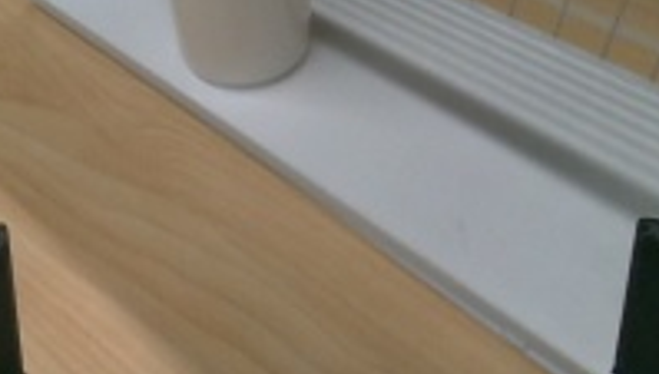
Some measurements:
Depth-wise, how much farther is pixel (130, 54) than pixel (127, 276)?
7.4 centimeters
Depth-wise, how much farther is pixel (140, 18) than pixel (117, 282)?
9.7 centimeters
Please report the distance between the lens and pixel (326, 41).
36.8 centimeters
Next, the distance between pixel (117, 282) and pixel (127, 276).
0.5 centimeters
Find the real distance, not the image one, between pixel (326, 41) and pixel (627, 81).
14.2 centimeters
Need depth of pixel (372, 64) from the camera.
35.6 centimeters
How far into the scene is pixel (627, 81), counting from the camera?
34.9 centimeters
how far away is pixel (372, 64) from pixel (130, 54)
12.3 centimeters
